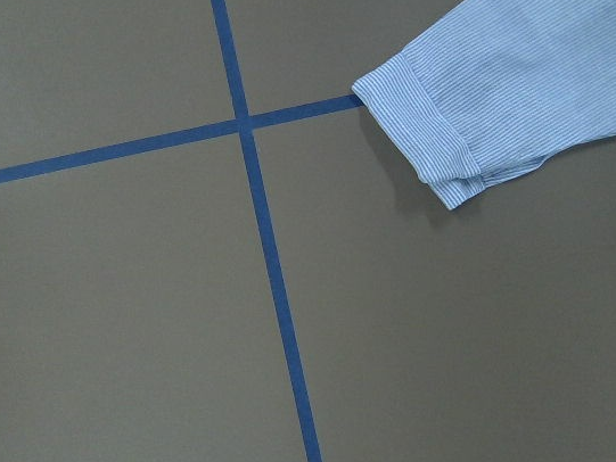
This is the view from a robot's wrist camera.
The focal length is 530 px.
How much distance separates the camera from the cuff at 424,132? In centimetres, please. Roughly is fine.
Roughly 38 centimetres
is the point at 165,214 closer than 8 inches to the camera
No
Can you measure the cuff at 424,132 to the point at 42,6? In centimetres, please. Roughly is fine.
Roughly 29 centimetres
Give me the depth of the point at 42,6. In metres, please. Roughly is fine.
Roughly 0.39 metres
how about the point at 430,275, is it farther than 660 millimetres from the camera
No
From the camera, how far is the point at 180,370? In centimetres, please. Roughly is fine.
Roughly 38 centimetres
